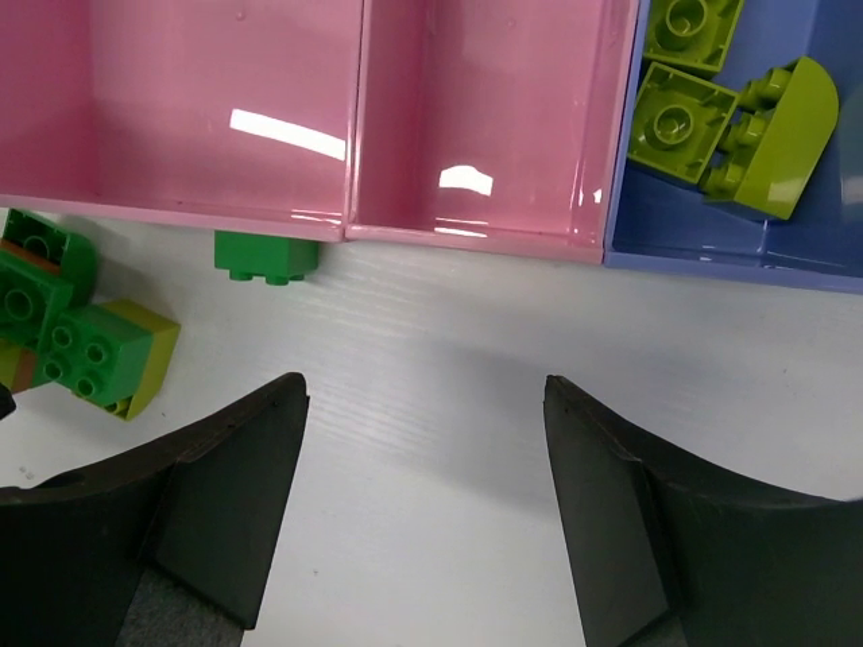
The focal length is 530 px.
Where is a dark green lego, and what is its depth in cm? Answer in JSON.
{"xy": [277, 259], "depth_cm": 20.6}
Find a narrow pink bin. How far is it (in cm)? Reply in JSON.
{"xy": [460, 128], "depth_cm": 21.3}
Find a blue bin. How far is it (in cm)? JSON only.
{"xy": [664, 228], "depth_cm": 20.7}
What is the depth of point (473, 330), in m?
0.23
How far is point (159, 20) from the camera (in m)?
0.23
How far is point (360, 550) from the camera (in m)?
0.26
